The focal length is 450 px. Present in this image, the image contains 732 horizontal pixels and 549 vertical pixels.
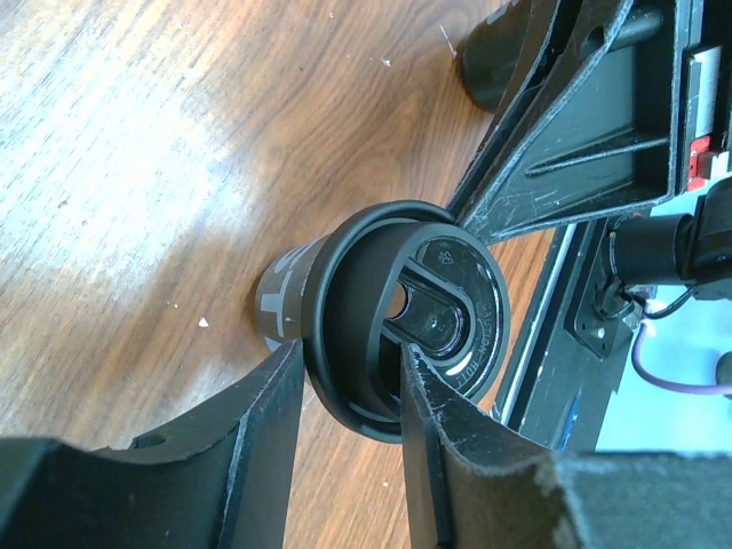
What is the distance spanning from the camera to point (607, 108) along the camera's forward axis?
152 millimetres

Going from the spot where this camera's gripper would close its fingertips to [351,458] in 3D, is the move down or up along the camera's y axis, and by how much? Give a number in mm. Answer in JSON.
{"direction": "down", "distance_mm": 80}

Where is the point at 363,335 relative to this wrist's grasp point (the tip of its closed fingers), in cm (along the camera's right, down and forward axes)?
(0.5, -0.8, -1.8)

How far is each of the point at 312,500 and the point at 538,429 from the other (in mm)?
205

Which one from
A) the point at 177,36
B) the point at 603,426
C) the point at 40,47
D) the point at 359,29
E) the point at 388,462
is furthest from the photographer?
the point at 603,426

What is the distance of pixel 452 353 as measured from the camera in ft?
0.518

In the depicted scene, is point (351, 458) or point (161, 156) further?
point (351, 458)

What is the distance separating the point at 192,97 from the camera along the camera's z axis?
202mm

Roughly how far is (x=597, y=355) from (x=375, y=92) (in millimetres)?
307

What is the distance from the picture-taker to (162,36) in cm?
19.4

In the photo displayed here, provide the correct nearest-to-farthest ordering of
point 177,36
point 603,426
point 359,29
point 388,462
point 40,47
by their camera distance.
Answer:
point 40,47 → point 177,36 → point 359,29 → point 388,462 → point 603,426

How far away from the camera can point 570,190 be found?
0.164 metres

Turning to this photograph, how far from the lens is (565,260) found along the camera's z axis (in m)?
0.386

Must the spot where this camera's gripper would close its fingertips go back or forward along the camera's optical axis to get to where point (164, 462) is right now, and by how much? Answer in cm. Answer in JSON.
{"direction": "back", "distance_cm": 9.6}

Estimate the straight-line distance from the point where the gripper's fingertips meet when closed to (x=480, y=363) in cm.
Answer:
5.1

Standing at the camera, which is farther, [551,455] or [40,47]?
[40,47]

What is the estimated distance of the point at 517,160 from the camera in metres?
0.155

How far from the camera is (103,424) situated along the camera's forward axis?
0.603ft

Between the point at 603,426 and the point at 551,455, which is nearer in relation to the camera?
the point at 551,455

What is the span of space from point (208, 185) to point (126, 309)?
66 millimetres

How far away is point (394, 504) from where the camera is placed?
0.278 metres

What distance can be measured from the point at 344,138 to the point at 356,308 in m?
0.146

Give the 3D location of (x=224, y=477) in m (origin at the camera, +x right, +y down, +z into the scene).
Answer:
(-0.022, 0.030, 0.066)

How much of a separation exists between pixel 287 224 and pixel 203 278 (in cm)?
5.1

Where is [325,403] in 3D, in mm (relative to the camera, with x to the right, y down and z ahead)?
(-15, 39, 141)

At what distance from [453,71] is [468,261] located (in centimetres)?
19.4

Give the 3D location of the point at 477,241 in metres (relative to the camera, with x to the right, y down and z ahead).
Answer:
(0.038, -0.013, 0.161)
